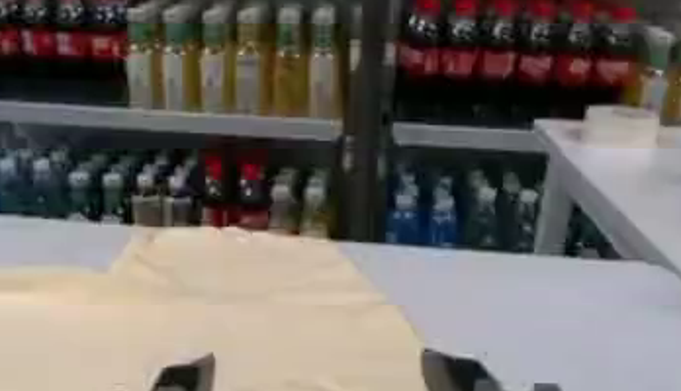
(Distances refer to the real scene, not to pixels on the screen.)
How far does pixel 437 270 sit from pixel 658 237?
24.8 cm

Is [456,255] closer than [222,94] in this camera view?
Yes

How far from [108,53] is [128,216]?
0.340 meters

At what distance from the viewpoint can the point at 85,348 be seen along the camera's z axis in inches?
14.62

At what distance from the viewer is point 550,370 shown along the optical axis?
385 millimetres

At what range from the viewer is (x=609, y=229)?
770 millimetres

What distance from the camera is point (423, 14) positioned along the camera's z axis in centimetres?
123.1

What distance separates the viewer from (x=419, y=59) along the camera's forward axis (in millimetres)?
1242

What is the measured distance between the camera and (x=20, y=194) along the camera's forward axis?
135.5 centimetres

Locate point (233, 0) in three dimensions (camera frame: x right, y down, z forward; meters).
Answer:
(-0.228, -0.410, 1.391)

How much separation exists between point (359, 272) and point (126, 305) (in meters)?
0.171

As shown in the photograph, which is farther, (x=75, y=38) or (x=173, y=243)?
(x=75, y=38)

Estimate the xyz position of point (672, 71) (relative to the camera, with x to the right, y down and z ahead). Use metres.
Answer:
(0.608, -0.226, 1.235)

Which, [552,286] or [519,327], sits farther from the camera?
[552,286]

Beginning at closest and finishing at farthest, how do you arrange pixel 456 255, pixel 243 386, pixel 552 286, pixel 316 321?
pixel 243 386, pixel 316 321, pixel 552 286, pixel 456 255

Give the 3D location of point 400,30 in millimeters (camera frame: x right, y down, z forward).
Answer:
(102, -286, 1158)

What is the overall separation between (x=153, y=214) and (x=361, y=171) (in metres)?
0.449

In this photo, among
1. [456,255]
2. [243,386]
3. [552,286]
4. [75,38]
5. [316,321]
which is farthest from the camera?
[75,38]

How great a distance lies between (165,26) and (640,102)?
3.000 feet

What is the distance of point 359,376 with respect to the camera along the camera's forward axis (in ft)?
1.200

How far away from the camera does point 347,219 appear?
128.4 centimetres

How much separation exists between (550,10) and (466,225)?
43.1cm

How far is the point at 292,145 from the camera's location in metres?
1.483
